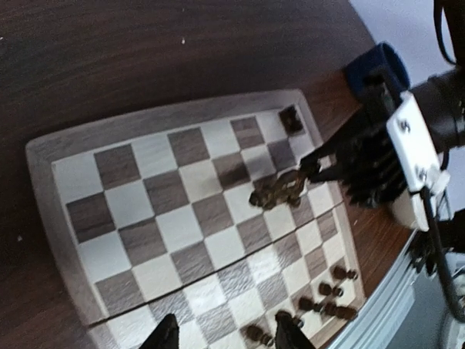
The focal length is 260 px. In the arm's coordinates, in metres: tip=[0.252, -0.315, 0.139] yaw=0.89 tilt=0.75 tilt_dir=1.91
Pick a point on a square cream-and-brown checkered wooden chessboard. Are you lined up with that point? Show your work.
Square cream-and-brown checkered wooden chessboard: at (155, 233)
Going straight down, the gripper lands at: (167, 286)
Gap right in the picture ≈ -0.010 m
Gap up in the picture ≈ 0.041 m
Picture right, in the arm's axes = (cos(yaw), sin(yaw)) = (cos(0.89), sin(0.89)) = (0.629, 0.777)
Picture up, in the arm's axes = (-sin(yaw), cos(yaw)) = (-0.777, 0.629)
Move = gap right × picture right + gap up × picture up = -0.010 × (0.629, 0.777) + 0.041 × (-0.777, 0.629) = (-0.038, 0.018) m
Goal = tip + move = (0.252, -0.315) + (-0.038, 0.018) = (0.214, -0.297) m
Length of the move = √((-0.038)² + 0.018²) = 0.042 m
Lined up (within 0.02 m)? 0.042 ≥ 0.02, so no
